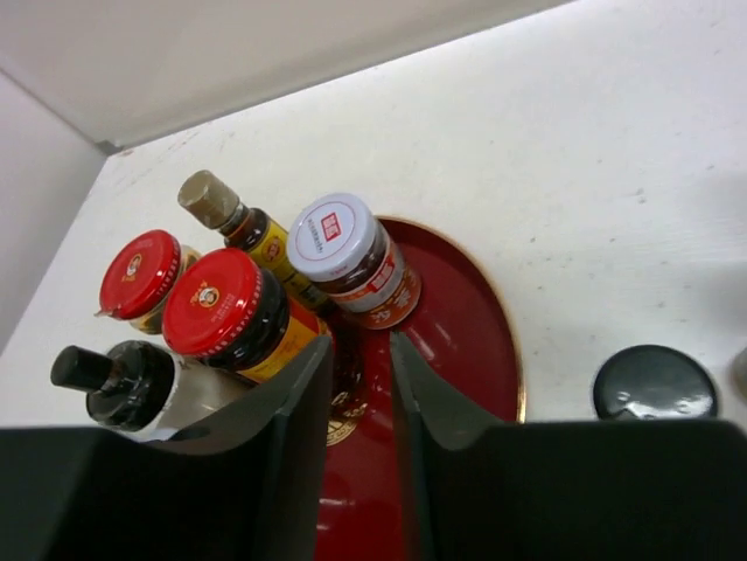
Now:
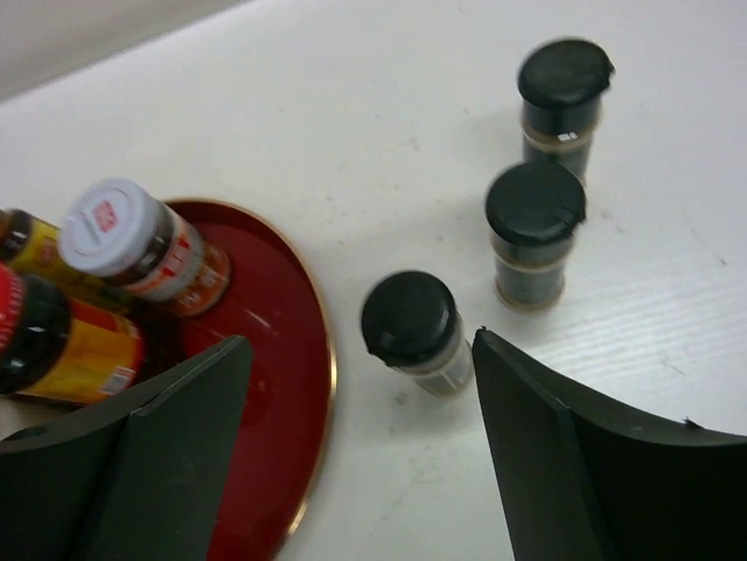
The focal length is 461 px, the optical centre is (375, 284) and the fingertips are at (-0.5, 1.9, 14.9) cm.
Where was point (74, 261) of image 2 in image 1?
[296, 262]
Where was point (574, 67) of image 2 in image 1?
out of view
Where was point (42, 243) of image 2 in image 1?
[272, 242]
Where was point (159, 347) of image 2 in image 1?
[345, 355]
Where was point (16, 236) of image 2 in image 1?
[255, 233]
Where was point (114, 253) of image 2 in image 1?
[334, 262]
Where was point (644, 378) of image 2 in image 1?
out of view
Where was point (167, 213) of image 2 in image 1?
[381, 231]
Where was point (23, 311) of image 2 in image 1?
[259, 302]
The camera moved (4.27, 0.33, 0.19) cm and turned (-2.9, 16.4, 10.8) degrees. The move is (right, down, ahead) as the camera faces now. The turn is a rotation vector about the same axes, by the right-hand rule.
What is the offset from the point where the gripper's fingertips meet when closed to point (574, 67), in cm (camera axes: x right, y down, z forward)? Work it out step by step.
Same point in image 1: out of view, so can't triangulate
Depth ≈ 20.7 cm
Right of the camera ≈ 9.1 cm
Down from the camera ≈ -9.9 cm
From the fingertips = (right, down, depth) − fingertips = (9.1, -9.9, 20.7) − (-0.5, 1.9, 14.9) = (9.6, -11.8, 5.8) cm
Between the fingers? no
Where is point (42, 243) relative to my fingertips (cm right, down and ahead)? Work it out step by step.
Same point in image 1: (272, 242)
Lens distortion: too large to triangulate
Depth ≈ 28.1 cm
Right of the camera ≈ -20.6 cm
Down from the camera ≈ -2.5 cm
From the fingertips = (right, down, depth) − fingertips = (-20.6, -2.5, 28.1) − (-0.5, 1.9, 14.9) = (-20.1, -4.4, 13.2) cm
Between the fingers? no
